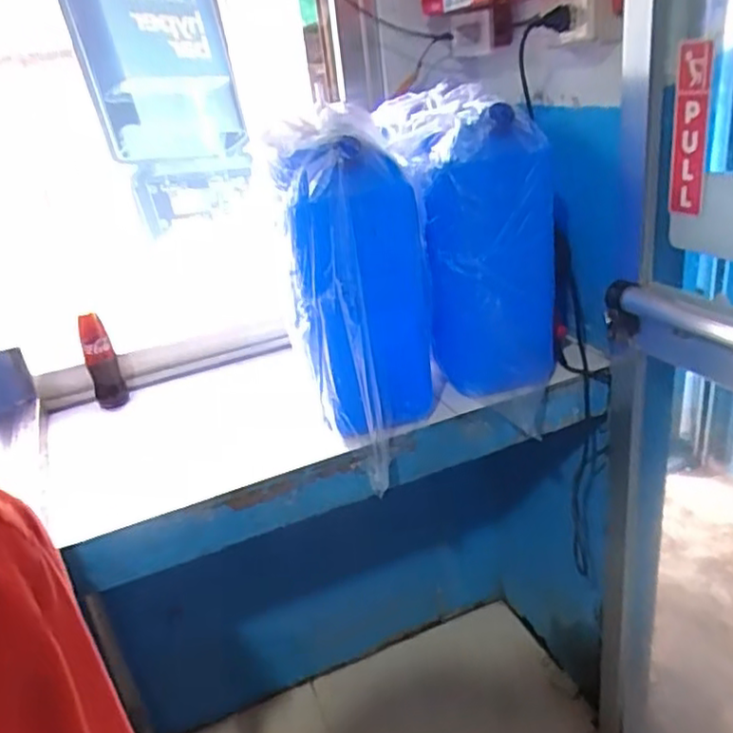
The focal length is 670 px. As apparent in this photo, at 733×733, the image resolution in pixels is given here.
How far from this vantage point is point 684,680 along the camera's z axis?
147.9 cm

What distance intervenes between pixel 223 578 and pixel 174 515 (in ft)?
2.445

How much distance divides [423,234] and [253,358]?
471mm

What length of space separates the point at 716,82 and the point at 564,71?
97.6cm

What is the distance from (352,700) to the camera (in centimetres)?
153.8

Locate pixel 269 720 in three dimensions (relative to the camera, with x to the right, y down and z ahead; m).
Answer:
(-0.215, 0.780, 1.466)

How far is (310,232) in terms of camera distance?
0.853 metres

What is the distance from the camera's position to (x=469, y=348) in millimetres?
1033

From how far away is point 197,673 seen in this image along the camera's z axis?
1.527 metres

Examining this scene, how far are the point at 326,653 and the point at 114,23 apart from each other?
4.466 ft

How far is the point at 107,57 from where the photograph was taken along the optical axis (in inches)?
42.42

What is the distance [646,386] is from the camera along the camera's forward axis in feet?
3.347

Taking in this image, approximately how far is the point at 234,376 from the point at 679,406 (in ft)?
4.915

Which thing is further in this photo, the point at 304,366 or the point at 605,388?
the point at 304,366

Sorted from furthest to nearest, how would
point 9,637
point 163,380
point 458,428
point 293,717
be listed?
point 293,717, point 163,380, point 458,428, point 9,637

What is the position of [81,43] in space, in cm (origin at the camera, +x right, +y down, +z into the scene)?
(-45.4, -51.5, 105.9)

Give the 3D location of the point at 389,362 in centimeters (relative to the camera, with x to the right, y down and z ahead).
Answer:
(3.7, -0.7, 106.0)

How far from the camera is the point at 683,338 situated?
0.848 metres

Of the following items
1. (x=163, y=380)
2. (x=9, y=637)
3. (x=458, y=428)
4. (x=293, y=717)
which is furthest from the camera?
(x=293, y=717)

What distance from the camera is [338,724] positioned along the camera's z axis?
1491 mm

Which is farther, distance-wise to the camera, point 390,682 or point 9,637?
point 390,682

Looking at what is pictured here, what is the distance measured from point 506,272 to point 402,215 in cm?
16.6
